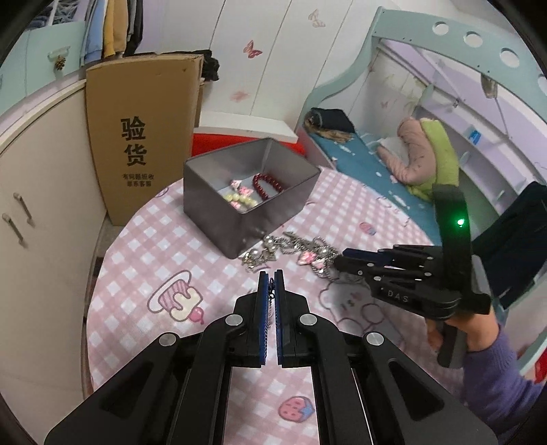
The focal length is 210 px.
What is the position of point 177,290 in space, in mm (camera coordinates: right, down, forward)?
(-85, 58, 176)

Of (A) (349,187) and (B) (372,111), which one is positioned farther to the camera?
(B) (372,111)

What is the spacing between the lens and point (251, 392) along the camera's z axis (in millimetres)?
133

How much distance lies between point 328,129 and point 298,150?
0.900 feet

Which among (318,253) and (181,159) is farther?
(181,159)

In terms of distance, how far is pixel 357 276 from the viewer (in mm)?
246

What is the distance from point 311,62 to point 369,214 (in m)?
1.394

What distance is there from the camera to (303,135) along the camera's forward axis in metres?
1.446

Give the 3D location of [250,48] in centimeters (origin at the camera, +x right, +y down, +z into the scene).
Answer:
(-12.8, -115.6, 99.4)

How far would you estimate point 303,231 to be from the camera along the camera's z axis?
0.273 metres

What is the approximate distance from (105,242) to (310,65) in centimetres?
170.1

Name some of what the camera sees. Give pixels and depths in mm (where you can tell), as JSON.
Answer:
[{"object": "pink checked cloth", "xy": [154, 246], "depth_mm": 198}, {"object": "red bead bracelet", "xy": [272, 182]}, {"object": "cardboard box", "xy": [137, 136], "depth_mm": 646}, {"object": "bed", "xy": [369, 167], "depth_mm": 1264}, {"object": "tin", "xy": [239, 218], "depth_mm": 173}, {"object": "purple sleeve", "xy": [496, 359]}]

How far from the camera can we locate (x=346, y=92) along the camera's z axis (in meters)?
1.348

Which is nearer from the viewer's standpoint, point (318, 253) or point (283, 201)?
point (283, 201)

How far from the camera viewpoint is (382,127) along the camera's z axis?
164.7 cm

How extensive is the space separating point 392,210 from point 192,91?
2.359 ft

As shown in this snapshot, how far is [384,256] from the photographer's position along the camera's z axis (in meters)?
0.215

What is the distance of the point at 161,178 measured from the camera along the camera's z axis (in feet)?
2.727
